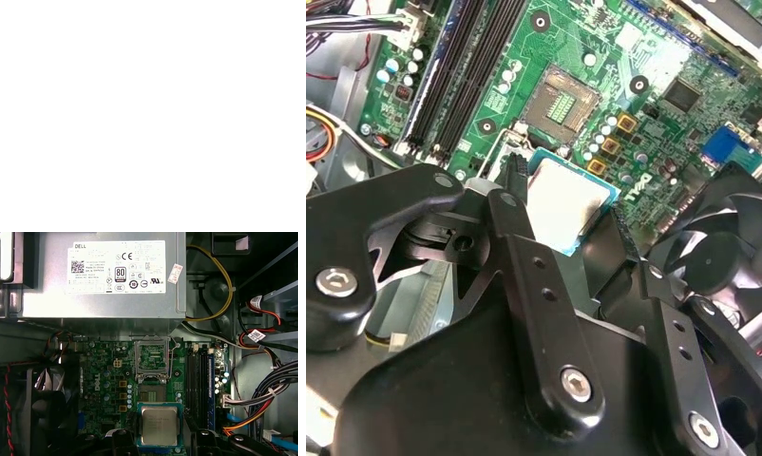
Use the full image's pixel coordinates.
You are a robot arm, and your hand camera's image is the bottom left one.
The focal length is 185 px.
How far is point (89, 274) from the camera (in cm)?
14.5
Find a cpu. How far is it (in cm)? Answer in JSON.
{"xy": [159, 425], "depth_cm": 15.2}
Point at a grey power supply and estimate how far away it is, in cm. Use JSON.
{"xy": [103, 274], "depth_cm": 14.5}
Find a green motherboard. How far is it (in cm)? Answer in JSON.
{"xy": [104, 372], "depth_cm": 28.3}
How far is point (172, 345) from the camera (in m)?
0.285
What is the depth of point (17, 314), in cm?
14.5
